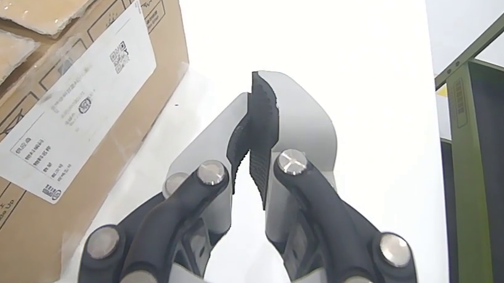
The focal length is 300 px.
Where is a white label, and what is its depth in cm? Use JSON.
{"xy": [42, 154], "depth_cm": 16.8}
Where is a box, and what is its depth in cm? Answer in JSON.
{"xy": [29, 57], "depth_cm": 14.2}
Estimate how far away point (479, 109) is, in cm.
56.8
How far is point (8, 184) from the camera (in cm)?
15.1
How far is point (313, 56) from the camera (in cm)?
36.5
